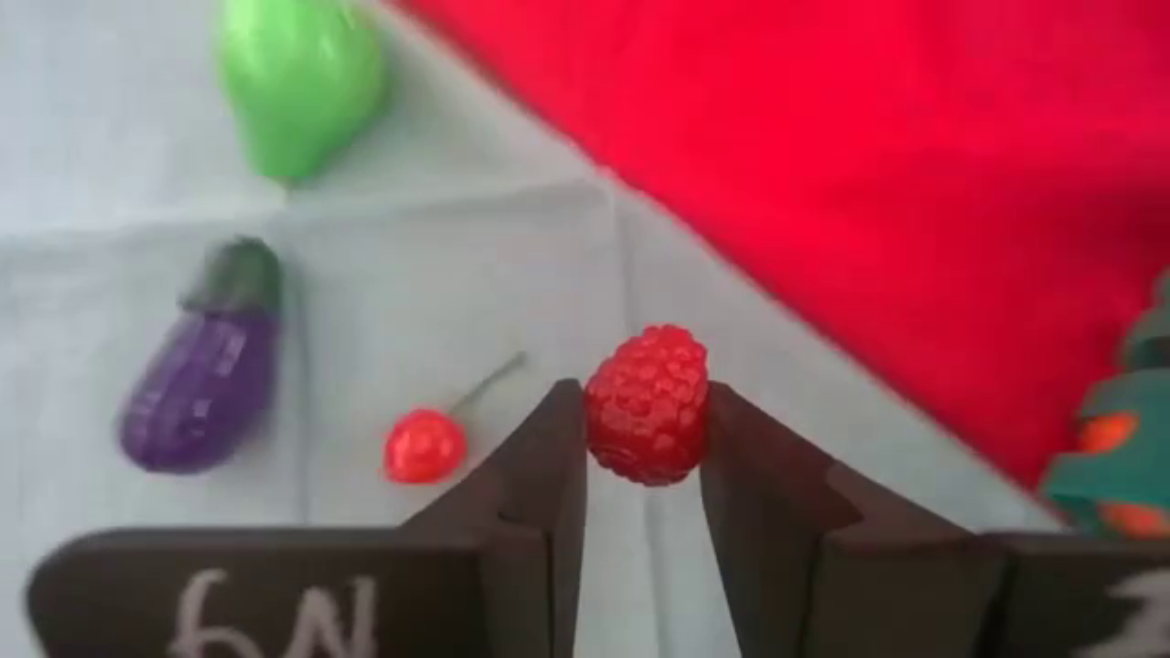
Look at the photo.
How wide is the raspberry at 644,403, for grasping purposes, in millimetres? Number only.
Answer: 20
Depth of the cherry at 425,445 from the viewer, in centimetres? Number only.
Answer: 17.4
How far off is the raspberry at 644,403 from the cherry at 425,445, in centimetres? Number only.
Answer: 9.8
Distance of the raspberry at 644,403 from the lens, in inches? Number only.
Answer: 3.8
